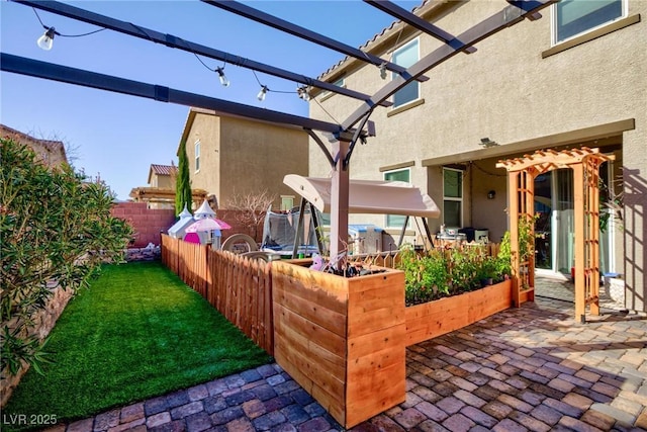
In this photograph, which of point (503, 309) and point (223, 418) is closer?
point (223, 418)

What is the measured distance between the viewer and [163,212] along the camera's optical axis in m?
13.7

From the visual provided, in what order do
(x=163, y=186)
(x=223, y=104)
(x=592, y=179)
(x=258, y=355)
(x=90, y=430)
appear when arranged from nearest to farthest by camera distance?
(x=90, y=430)
(x=223, y=104)
(x=258, y=355)
(x=592, y=179)
(x=163, y=186)

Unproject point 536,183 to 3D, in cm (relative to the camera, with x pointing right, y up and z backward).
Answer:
(534, 81, -777)

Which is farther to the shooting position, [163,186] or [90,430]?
[163,186]

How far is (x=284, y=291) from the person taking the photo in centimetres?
338

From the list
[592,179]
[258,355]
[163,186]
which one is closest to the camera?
[258,355]

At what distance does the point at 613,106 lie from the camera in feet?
16.8

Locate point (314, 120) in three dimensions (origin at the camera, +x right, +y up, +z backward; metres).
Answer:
(-0.10, 1.15, -3.73)

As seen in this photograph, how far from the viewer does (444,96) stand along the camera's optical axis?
778 cm

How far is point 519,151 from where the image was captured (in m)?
6.42

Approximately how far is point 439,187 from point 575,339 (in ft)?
15.9

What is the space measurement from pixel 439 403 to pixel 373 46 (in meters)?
8.98

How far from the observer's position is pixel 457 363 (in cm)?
350

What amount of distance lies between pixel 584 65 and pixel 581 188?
2446 mm

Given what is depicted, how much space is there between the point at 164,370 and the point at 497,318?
4812 mm

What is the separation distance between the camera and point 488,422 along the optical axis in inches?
99.4

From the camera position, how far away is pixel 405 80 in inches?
123

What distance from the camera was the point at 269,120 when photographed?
345 cm

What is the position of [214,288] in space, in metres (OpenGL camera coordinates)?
(-2.01, -1.35, -5.73)

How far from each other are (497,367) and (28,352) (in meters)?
4.32

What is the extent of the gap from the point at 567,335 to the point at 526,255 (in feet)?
6.28

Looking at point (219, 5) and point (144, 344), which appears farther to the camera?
point (144, 344)
